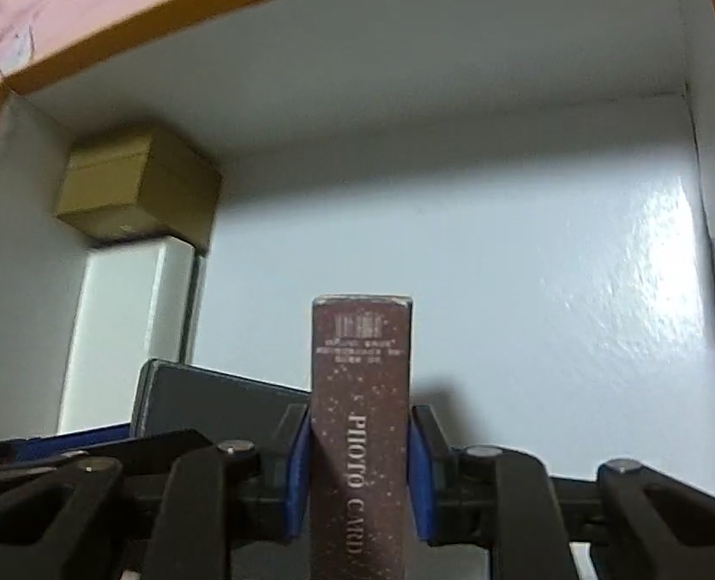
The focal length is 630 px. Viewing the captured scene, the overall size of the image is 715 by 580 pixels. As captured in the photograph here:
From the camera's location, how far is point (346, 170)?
29.7 cm

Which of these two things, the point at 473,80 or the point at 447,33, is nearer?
the point at 447,33

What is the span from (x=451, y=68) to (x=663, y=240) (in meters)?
0.107

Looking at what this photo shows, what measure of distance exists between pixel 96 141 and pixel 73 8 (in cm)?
18.2

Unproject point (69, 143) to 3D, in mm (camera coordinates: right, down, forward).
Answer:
(-153, -77, 309)

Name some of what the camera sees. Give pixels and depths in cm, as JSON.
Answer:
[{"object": "small tan carton", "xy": [137, 194], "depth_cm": 27.7}, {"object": "white box", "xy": [137, 325], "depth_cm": 29.0}, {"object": "grey box", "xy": [219, 397], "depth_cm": 21.4}, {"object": "brown photo card box", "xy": [360, 421], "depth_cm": 13.3}]

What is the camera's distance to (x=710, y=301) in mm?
209

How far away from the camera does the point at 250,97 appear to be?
0.273 m

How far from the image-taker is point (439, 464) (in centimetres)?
10.2

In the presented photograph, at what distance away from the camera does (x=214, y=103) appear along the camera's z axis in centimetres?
27.9

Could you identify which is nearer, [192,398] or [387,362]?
[387,362]

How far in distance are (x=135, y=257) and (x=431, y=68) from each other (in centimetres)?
16.9

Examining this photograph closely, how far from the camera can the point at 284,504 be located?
9.6 centimetres

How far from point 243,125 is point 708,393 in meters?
0.233

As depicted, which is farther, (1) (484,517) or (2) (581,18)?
(2) (581,18)

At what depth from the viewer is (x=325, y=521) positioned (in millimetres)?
130

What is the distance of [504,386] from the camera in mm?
235

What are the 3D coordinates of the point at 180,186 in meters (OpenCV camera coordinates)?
(-0.087, -0.050, 0.302)
